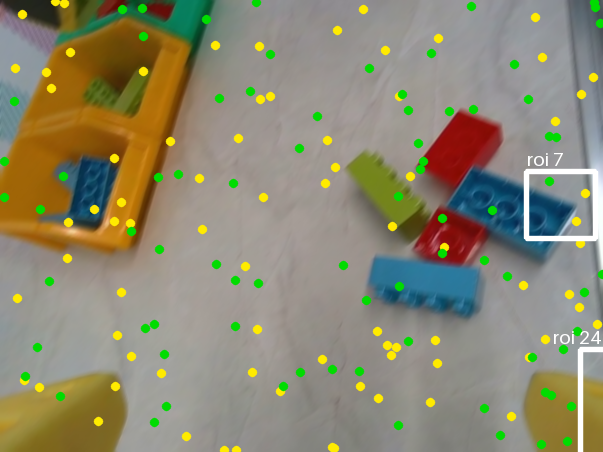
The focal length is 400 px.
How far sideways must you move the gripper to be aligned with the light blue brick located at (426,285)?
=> Right 61 mm
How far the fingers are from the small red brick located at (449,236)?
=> 175 mm
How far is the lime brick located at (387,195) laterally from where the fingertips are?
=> Right 43 mm
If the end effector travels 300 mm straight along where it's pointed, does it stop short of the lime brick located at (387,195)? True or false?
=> False
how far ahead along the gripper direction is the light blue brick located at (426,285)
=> 130 mm
